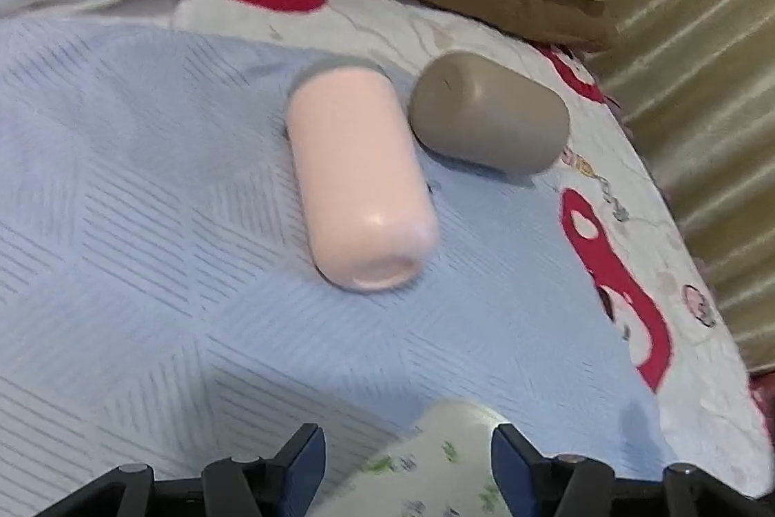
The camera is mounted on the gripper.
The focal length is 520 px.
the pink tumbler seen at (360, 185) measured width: 58 mm
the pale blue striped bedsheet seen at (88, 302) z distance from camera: 167 mm
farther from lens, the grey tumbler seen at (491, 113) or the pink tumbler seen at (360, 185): the grey tumbler
